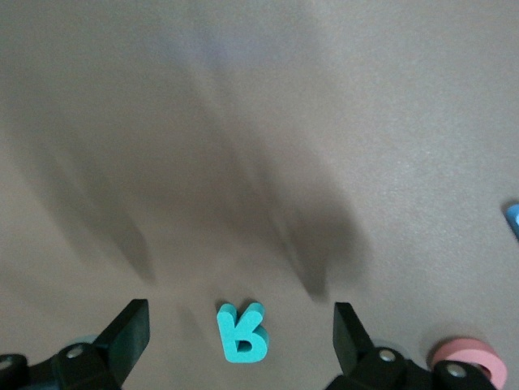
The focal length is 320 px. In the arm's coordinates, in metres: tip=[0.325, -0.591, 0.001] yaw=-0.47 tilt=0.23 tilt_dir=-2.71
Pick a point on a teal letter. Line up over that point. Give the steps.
Teal letter: at (242, 333)
Spot straight below the gripper: (244, 311)
Error right in the picture ≈ -0.002 m
Error up in the picture ≈ -0.013 m
Picture right, in the arm's axes = (cos(yaw), sin(yaw)) = (cos(-0.47), sin(-0.47)) = (0.892, -0.453)
Picture up, in the arm's axes = (-sin(yaw), cos(yaw)) = (0.453, 0.892)
Move = error right × picture right + error up × picture up = -0.002 × (0.892, -0.453) + (-0.013) × (0.453, 0.892) = (-0.008, -0.011) m
Goal = tip + move = (0.325, -0.591) + (-0.008, -0.011) = (0.317, -0.602) m
Length of the move = √((-0.008)² + (-0.011)²) = 0.014 m
Lined up to begin with (within 0.02 m)? 0.014 < 0.02, so yes
